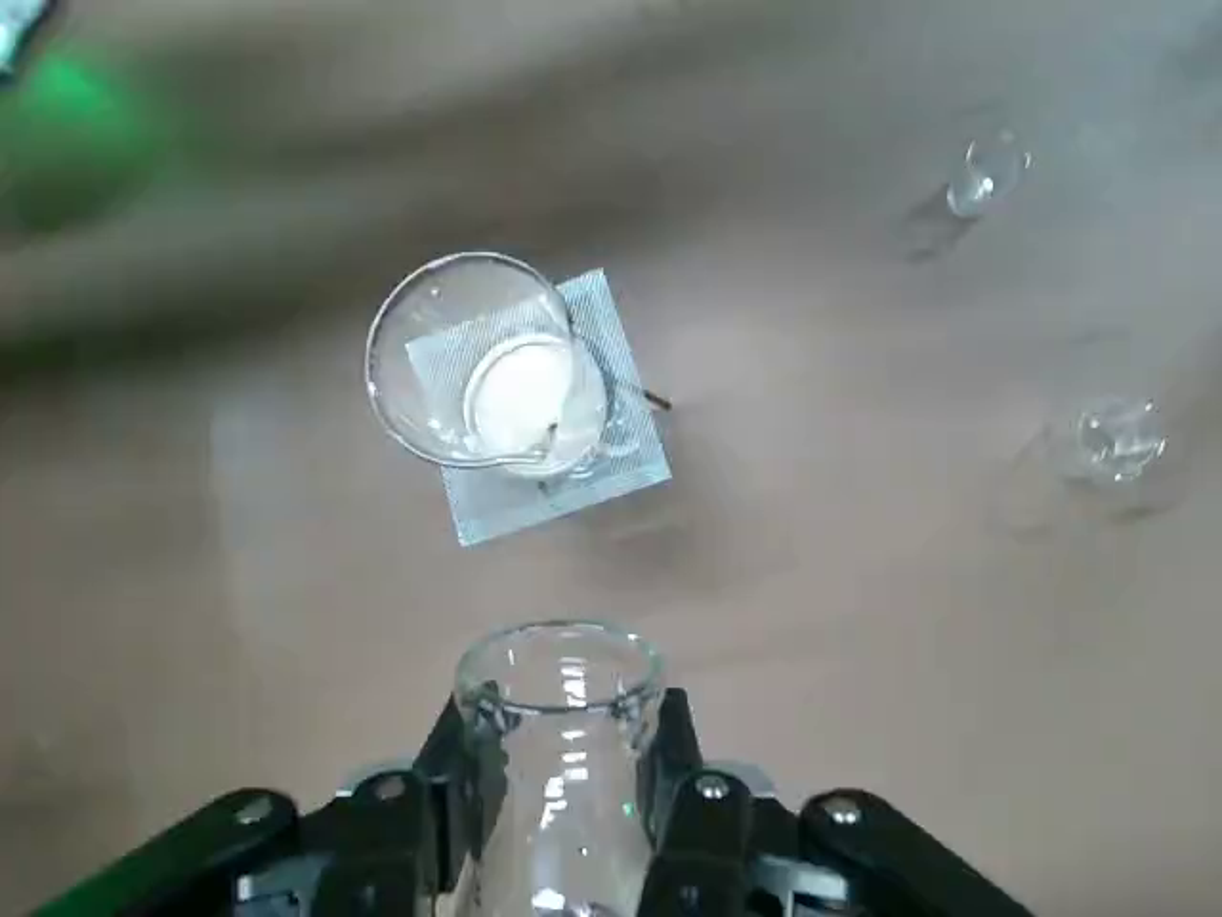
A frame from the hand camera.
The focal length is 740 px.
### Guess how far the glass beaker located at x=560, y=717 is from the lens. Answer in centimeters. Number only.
13.0

